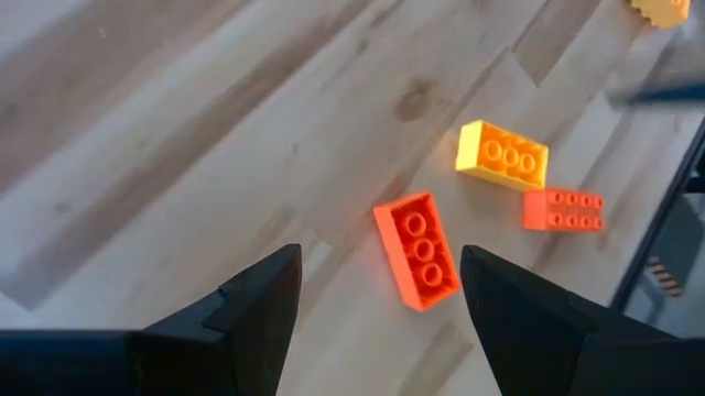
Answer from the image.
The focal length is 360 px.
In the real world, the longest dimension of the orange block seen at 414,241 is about 66 mm.
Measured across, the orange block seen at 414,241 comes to 36 mm.
